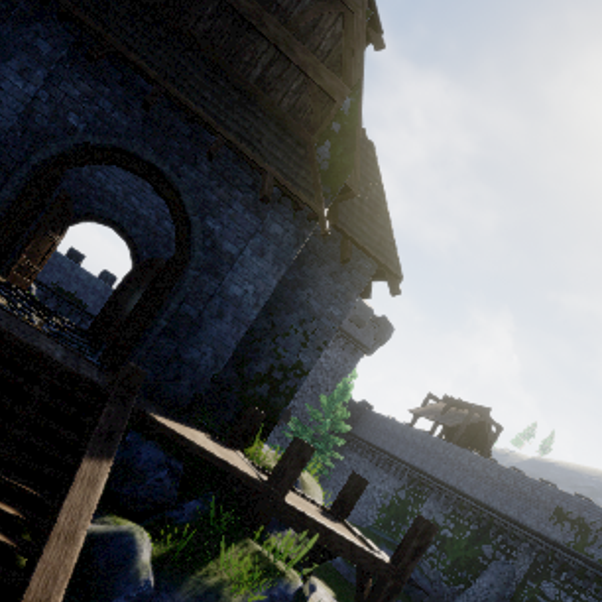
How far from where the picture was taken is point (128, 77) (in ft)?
39.3

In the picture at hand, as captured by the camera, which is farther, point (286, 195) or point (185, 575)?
point (286, 195)

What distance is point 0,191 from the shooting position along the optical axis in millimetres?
11055

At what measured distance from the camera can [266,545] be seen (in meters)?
9.71

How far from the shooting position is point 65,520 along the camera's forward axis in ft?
22.5

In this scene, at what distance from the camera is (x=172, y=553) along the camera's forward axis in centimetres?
816

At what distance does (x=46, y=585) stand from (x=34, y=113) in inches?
329

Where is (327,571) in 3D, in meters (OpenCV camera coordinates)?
(1.39, 14.14, 31.27)

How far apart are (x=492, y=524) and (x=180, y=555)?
3099cm

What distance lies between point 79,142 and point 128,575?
300 inches

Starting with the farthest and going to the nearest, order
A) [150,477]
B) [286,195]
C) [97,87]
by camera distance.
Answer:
[286,195], [97,87], [150,477]

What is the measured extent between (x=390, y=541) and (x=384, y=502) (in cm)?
938

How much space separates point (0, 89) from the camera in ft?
36.9

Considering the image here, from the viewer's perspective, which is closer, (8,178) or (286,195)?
(8,178)

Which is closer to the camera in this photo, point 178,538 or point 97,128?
point 178,538

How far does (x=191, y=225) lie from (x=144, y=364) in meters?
2.81

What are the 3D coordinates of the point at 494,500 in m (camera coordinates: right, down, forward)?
(11.22, 11.65, 35.15)

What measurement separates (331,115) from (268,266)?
3.32 m

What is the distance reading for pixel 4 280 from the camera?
2277 cm

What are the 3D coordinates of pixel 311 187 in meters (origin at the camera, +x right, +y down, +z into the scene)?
(0.22, -2.12, 12.59)

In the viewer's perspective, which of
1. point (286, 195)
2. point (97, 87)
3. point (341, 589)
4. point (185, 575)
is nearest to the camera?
point (185, 575)

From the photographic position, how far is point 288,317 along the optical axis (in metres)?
16.2

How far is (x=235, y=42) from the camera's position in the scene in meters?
12.7
